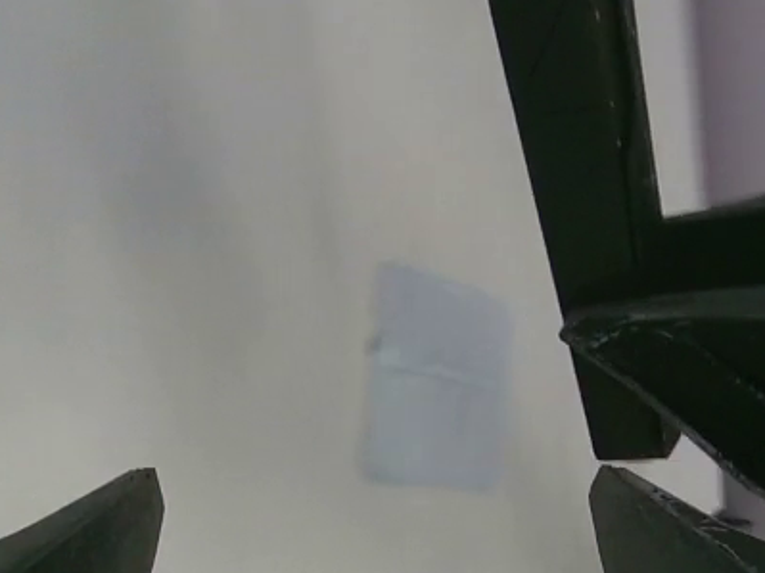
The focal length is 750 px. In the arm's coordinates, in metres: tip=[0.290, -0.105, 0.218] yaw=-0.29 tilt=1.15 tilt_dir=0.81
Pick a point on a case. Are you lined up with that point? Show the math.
Case: pixel (440, 424)
Where the gripper would land if lowered vertically: (4, 452)
Gap right in the picture ≈ 0.272 m
Gap up in the picture ≈ 0.011 m
Picture right, in the arm's axes = (cos(yaw), sin(yaw)) = (cos(-0.29), sin(-0.29)) = (0.958, -0.286)
Picture up, in the arm's axes = (-sin(yaw), cos(yaw)) = (0.286, 0.958)
Move = gap right · picture right + gap up · picture up = 0.272 · (0.958, -0.286) + 0.011 · (0.286, 0.958) = (0.264, -0.067) m
Target = tip + move = (0.290, -0.105) + (0.264, -0.067) = (0.554, -0.172) m
Length of the move = √(0.264² + (-0.067)²) = 0.272 m
Lined up (within 0.02 m)? 0.272 ≥ 0.02, so no
